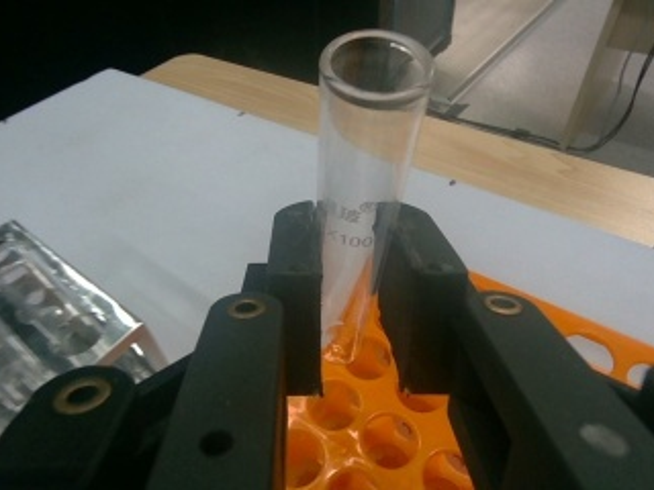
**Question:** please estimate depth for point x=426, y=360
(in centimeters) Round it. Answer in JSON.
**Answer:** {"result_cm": 8}

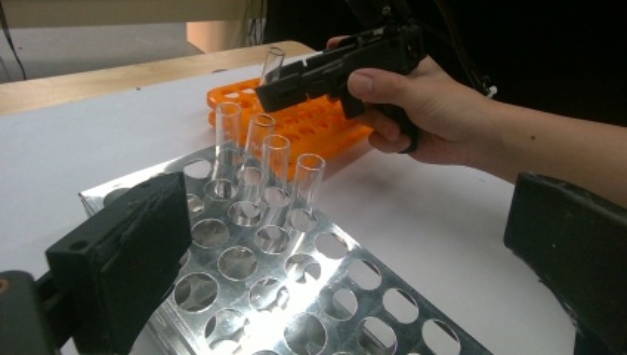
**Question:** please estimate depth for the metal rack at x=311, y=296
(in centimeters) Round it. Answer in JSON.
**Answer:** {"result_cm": 15}

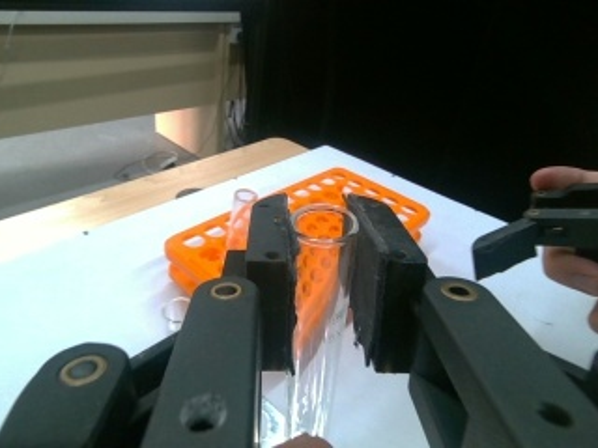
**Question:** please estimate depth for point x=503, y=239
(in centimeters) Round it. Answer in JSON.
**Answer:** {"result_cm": 23}

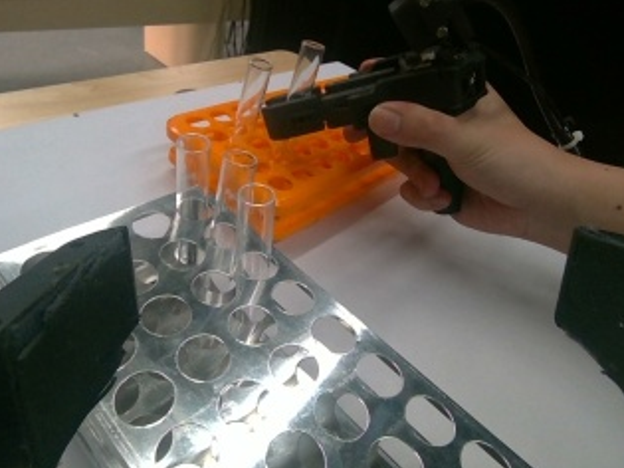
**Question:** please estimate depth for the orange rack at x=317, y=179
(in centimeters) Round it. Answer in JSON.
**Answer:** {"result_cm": 30}

